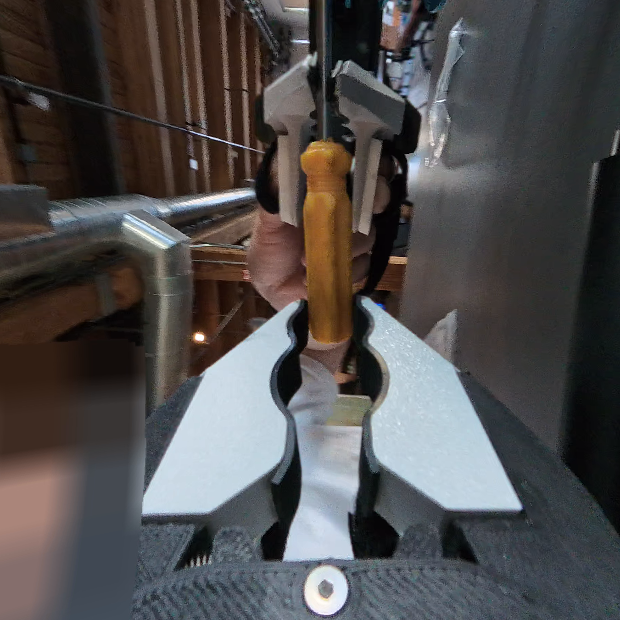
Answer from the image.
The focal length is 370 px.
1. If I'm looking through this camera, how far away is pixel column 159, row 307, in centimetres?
It's about 285.9 centimetres away.
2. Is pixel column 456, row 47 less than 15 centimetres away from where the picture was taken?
No.
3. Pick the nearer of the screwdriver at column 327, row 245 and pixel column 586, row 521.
Pixel column 586, row 521, by the look of it.
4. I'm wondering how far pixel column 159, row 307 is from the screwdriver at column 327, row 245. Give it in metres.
About 2.951 metres apart.
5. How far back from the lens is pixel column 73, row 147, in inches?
About 123.5 inches from the camera.
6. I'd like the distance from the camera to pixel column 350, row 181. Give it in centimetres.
The depth is 17.1 centimetres.
